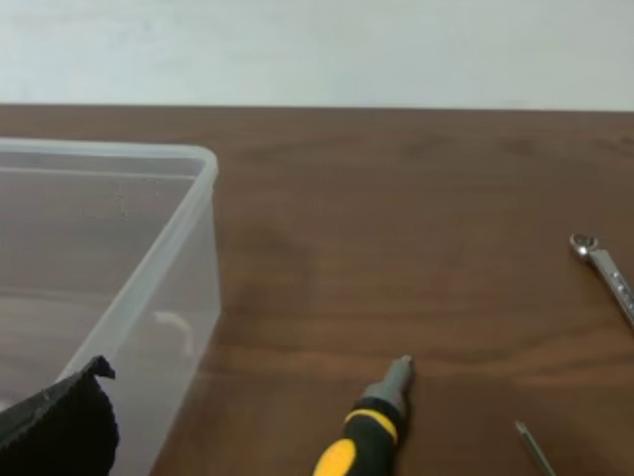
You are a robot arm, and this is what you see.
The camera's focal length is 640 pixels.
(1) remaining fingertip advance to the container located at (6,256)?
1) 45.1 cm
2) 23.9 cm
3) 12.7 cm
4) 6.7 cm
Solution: 2) 23.9 cm
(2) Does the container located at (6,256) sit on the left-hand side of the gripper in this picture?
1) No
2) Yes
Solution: 2) Yes
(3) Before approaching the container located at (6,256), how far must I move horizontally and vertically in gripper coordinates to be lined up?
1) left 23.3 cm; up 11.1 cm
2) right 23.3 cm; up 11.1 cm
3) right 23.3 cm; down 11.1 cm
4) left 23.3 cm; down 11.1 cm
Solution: 4) left 23.3 cm; down 11.1 cm
